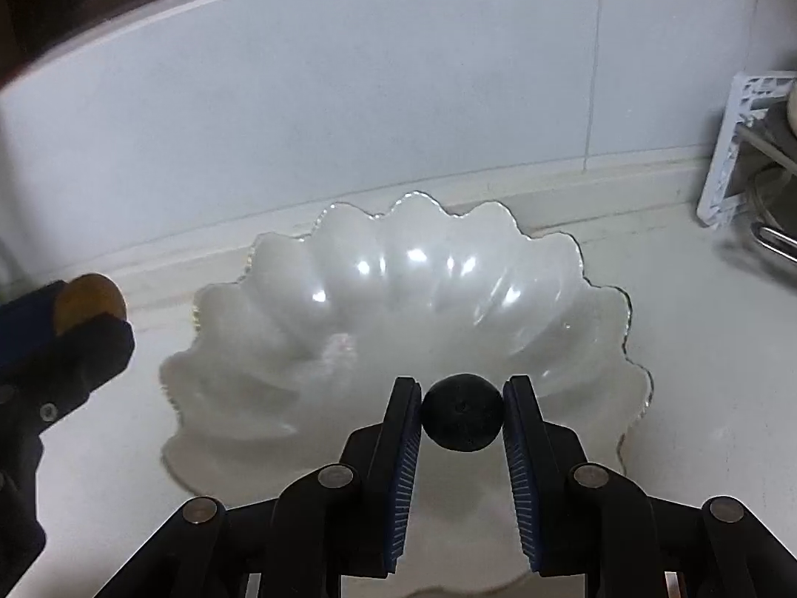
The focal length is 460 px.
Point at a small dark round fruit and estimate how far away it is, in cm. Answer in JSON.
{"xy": [462, 411], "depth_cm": 11.2}
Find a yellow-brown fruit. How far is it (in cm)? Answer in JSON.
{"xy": [87, 301], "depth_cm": 9.9}
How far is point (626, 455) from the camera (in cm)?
25.6
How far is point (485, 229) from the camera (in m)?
0.335
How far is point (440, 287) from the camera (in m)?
0.342
